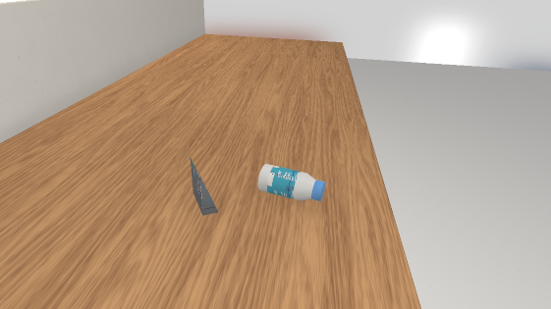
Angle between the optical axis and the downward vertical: 63 deg
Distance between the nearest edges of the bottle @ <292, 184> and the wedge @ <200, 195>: 7 cm
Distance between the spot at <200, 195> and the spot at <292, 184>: 13 cm
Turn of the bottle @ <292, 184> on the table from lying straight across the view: 21 deg
